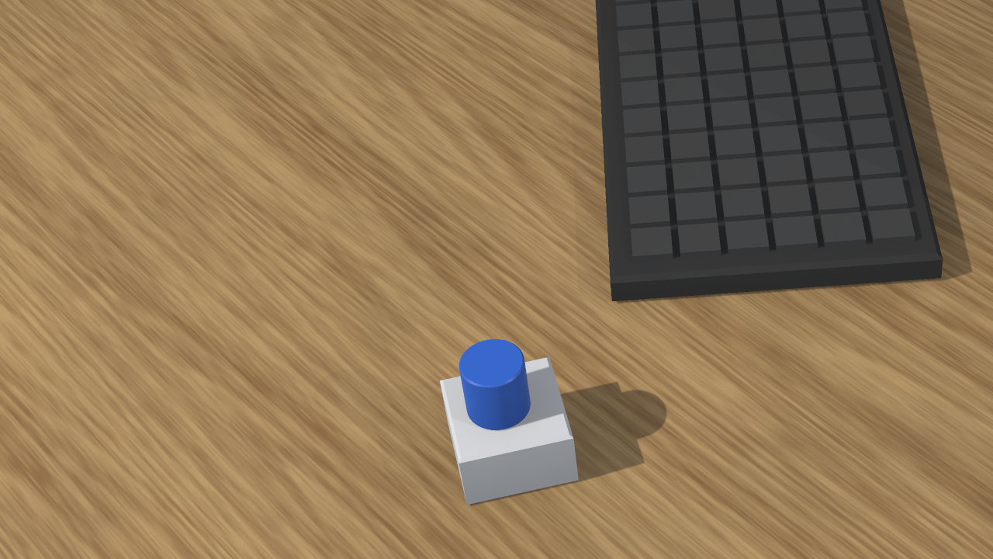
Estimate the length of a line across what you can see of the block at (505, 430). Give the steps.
Physical span ≈ 4.2 cm
Edges: (452, 442), (566, 417)
Span in pixels = √((566 − 452)² + (442 − 417)²) = 117 px
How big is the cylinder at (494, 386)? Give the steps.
Physical span ≈ 3.2 cm
Edges: (487, 340), (502, 428)
Span in pixels = √((502 − 487)² + (428 − 340)²) = 89 px
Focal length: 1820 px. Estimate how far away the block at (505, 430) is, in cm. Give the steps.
Depth = focal length × physical span / span in pixels = 1820 × 4.2 / 117 = 65.3 cm
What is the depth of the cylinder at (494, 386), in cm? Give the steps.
Depth = focal length × physical span / span in pixels = 1820 × 3.2 / 89 = 65.4 cm
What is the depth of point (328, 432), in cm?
69.9
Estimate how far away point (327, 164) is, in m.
0.81
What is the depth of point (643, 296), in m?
0.73
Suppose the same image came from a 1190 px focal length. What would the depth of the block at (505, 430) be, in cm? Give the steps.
Depth = focal length × physical span / span in pixels = 1190 × 4.2 / 117 = 42.7 cm
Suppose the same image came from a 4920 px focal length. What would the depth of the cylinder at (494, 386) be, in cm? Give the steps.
Depth = focal length × physical span / span in pixels = 4920 × 3.2 / 89 = 176.9 cm
